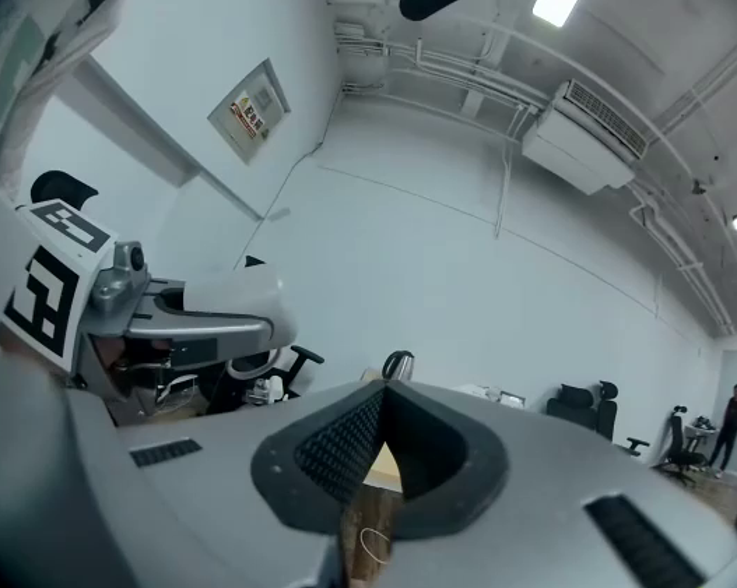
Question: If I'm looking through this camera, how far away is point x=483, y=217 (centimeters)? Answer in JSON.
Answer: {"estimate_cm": 153.8}

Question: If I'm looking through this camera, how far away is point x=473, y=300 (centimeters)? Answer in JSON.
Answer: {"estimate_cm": 148.0}

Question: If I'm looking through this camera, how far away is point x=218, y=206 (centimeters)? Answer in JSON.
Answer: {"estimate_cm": 118.4}

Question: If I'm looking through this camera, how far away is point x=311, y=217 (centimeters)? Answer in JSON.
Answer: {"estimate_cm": 165.4}

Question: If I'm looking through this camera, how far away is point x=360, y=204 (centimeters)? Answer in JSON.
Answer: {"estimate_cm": 163.3}

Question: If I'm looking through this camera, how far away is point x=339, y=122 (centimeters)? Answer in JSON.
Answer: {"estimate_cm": 174.9}

